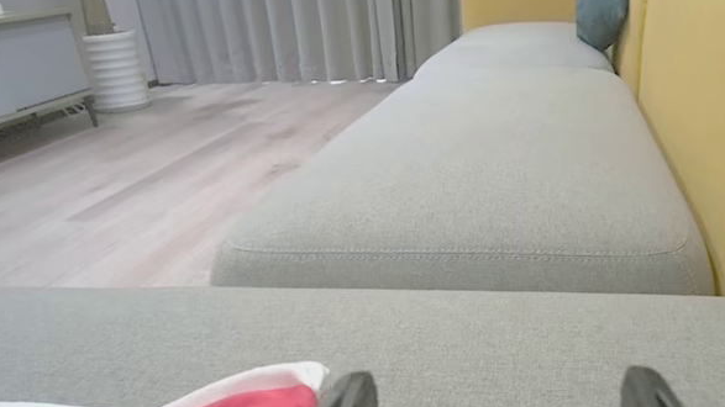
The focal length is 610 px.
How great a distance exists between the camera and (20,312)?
522mm

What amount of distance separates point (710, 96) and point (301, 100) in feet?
9.570

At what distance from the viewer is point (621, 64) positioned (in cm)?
167.8

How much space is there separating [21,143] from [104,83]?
600 mm

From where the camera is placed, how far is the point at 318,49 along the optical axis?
157.74 inches

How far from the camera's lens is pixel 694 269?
576 millimetres

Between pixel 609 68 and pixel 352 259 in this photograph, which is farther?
pixel 609 68

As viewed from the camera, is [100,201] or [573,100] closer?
[573,100]

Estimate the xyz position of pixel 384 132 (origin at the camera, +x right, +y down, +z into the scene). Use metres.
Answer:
(0.037, -0.106, 0.994)

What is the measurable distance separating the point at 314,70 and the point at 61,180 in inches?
77.13

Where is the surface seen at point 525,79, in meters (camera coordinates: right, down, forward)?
(0.352, -0.268, 1.356)

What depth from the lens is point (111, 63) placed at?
3.514 meters

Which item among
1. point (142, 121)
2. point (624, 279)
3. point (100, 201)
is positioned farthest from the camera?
point (142, 121)

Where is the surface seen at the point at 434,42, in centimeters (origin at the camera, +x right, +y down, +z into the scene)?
(43.3, -92.4, 381.2)

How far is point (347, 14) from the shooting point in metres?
3.880

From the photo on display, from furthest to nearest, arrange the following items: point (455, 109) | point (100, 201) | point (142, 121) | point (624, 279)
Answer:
point (142, 121)
point (100, 201)
point (455, 109)
point (624, 279)

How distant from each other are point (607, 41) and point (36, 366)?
1.759m

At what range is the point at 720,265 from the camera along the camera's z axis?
582 millimetres

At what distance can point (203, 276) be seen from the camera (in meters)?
1.474

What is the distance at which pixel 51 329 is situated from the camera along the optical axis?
0.481m

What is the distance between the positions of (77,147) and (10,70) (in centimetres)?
35.6

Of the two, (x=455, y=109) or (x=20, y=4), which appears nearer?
(x=455, y=109)

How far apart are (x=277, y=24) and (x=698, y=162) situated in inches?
140.26
